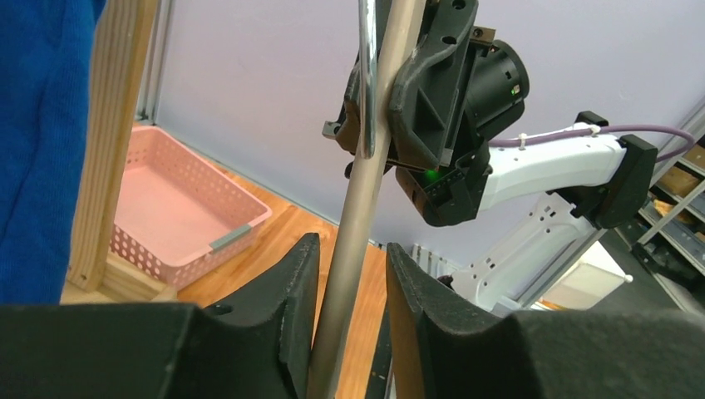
Prompt: Along the viewing direction, how far away is point (491, 255)? No need to be exact. Tell me briefly.
Response: 505mm, roughly.

Prompt: Give the depth of point (77, 73) relative to the camera. No need to be exact. Tell me briefly.
Response: About 93mm from the camera.

Prompt: Which one is closer to the lens, point (11, 174) or point (576, 86), in this image? Tell me briefly.
Response: Point (11, 174), it seems.

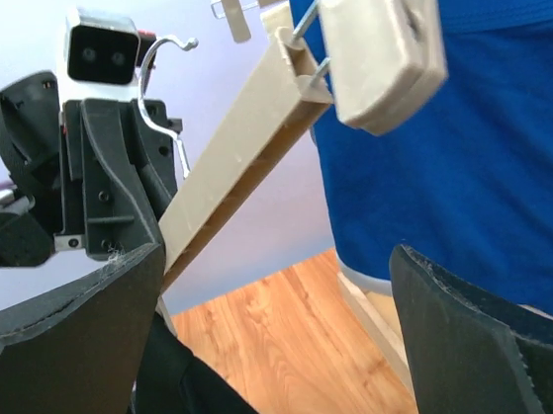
Prompt: Along the viewing direction, how far away is the blue underwear at (550, 143)? No need to be exact. Tell me briefly.
Response: 210mm, roughly.

Prompt: Give the depth of point (247, 340) relative to the camera. No need to be exact. Tell me briefly.
Response: About 692mm from the camera.

Prompt: Which one is closer to the lens, point (460, 395) or point (464, 226), in this image? Tell me briefly.
Response: Point (460, 395), it seems.

